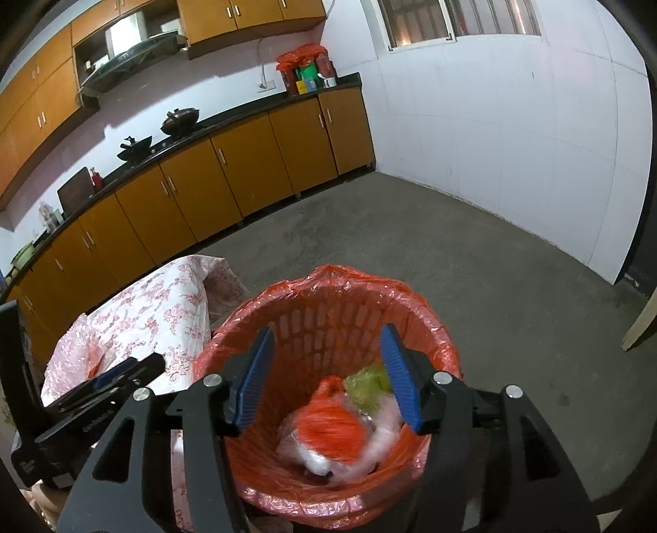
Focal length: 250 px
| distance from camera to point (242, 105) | 68 in |
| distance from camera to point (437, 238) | 45 in |
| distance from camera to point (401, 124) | 58 in |
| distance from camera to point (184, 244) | 62 in |
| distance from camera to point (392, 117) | 59 in |
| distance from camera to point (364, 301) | 12 in |
